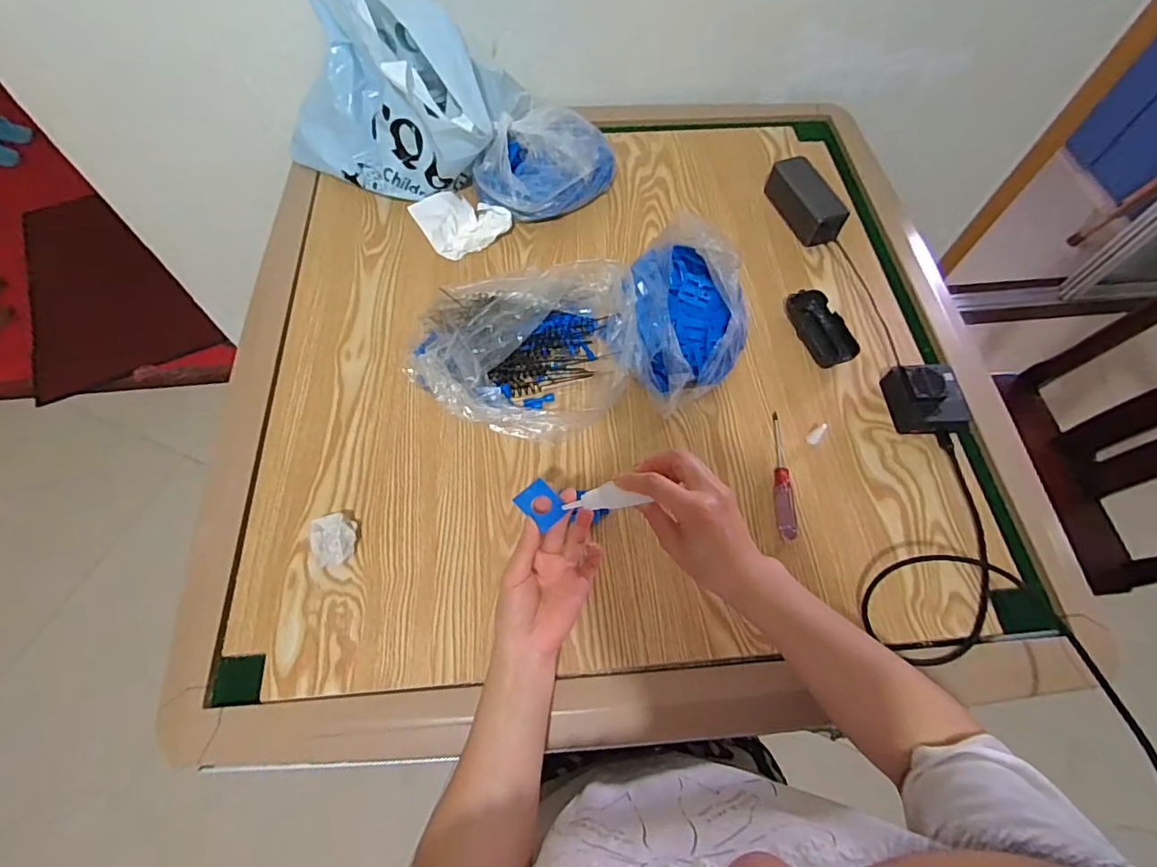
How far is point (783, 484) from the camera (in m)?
0.589
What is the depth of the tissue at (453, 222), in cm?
73.9
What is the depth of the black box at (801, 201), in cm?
76.0
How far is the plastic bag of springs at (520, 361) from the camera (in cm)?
63.3
